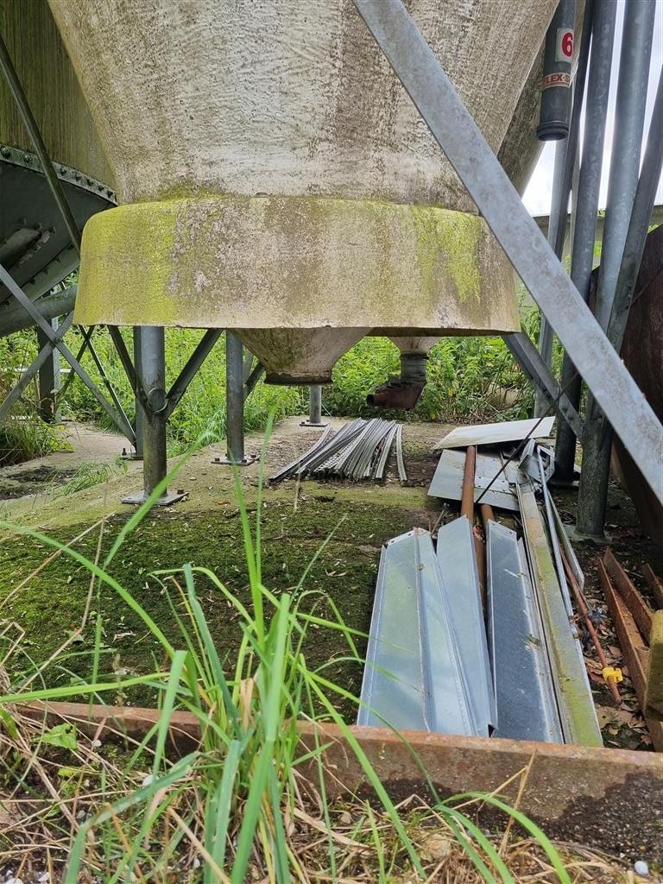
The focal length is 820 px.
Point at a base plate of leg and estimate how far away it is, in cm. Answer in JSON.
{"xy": [158, 501], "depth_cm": 317.7}
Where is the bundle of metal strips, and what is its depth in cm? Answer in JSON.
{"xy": [351, 452], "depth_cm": 424.4}
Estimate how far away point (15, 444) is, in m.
4.326
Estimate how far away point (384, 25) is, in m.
1.569
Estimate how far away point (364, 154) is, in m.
1.797
